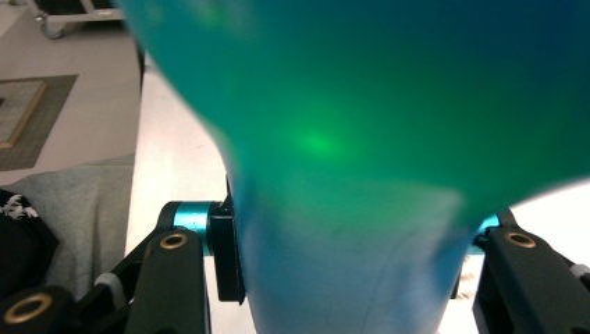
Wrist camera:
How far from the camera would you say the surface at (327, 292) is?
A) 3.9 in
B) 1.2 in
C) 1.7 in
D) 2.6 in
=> D) 2.6 in
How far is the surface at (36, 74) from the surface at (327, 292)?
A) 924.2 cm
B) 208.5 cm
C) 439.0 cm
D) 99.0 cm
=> B) 208.5 cm
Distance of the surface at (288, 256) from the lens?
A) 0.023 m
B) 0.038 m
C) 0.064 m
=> C) 0.064 m
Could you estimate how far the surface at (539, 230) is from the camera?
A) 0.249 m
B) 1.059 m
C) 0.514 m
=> A) 0.249 m
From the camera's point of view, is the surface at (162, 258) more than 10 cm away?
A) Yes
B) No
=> B) No
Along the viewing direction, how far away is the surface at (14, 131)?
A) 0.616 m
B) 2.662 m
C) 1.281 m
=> C) 1.281 m
